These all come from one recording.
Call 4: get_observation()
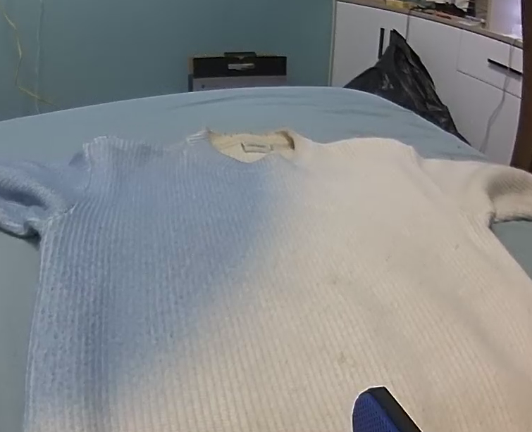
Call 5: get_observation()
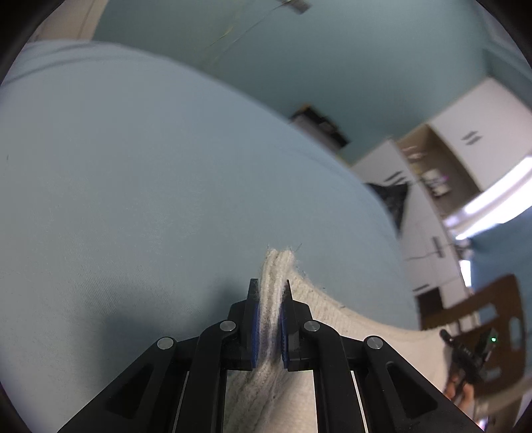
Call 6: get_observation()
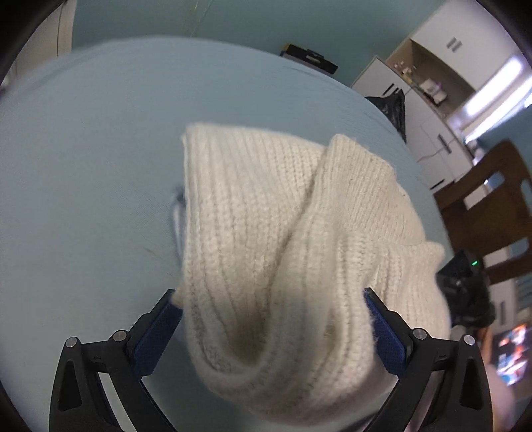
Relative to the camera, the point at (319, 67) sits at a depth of 113.2 cm.
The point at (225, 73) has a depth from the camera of 31.2 cm.
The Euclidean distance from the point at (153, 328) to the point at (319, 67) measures 169.2 cm.
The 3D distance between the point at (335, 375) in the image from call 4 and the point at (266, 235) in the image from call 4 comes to 20.8 cm.
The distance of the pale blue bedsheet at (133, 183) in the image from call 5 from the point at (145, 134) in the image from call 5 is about 8.5 cm.
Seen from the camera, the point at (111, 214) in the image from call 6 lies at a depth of 14.3 cm.
